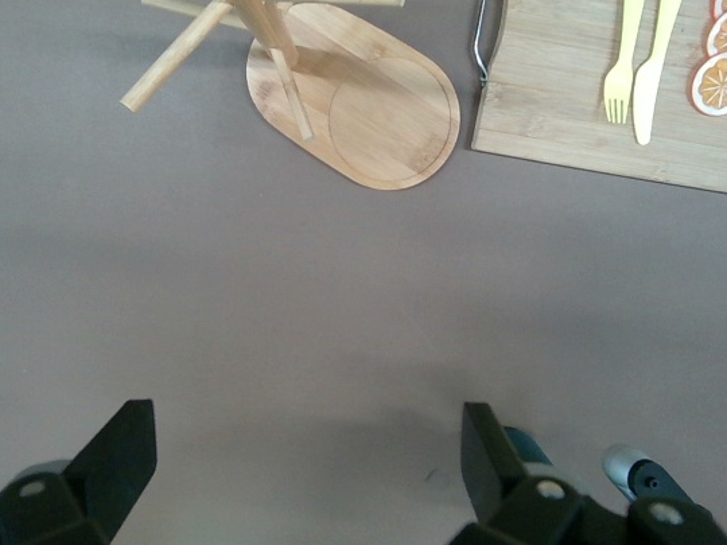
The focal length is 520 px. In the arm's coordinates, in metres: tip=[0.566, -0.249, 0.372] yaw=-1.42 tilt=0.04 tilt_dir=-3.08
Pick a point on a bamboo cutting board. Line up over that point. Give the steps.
Bamboo cutting board: at (541, 113)
Going straight down, the gripper lands at: (332, 249)
Error right in the picture ≈ 0.204 m
Error up in the picture ≈ 0.131 m
Picture right, in the arm's axes = (cos(yaw), sin(yaw)) = (cos(-1.42), sin(-1.42)) = (0.150, -0.989)
Picture up, in the arm's axes = (-sin(yaw), cos(yaw)) = (0.989, 0.150)
Move = error right × picture right + error up × picture up = 0.204 × (0.150, -0.989) + 0.131 × (0.989, 0.150) = (0.160, -0.182) m
Goal = tip + move = (0.566, -0.249) + (0.160, -0.182) = (0.726, -0.431) m
Length of the move = √(0.160² + (-0.182)²) = 0.242 m
Already lined up (within 0.02 m)? 0.242 ≥ 0.02, so no
